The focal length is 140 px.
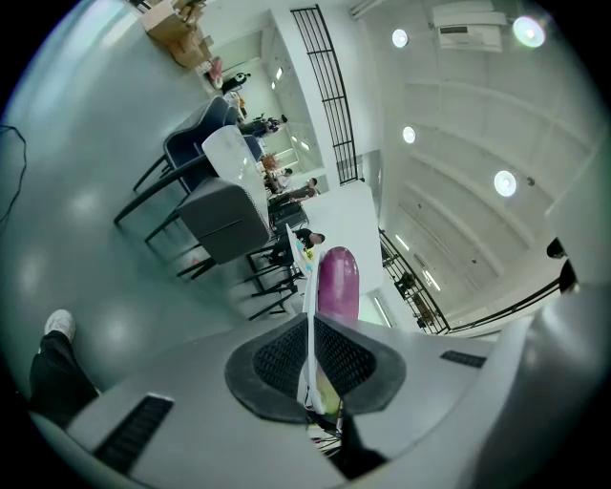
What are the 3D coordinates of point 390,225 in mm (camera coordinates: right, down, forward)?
(4770, -1000, 7579)

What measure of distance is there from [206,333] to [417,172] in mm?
7459

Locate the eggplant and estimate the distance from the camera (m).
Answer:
[337,282], 0.146 m

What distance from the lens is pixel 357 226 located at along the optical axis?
3.968 metres

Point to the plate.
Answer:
(310,325)

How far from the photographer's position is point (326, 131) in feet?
13.071

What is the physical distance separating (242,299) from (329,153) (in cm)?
506.6

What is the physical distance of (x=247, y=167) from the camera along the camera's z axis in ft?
3.444

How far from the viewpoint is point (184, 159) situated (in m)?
0.793

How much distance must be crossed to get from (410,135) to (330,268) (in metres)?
5.532

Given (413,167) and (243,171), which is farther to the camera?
(413,167)

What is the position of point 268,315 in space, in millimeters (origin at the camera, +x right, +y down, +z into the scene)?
(-574, 1071, 1965)

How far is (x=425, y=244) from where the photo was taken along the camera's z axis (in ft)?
18.691

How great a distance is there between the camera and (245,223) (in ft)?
2.047

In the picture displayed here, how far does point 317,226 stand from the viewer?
427.8 cm

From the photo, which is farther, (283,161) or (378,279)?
(283,161)

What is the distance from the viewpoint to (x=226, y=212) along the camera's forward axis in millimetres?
585

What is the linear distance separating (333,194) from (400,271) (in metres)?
3.691

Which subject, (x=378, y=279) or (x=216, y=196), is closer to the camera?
(x=216, y=196)
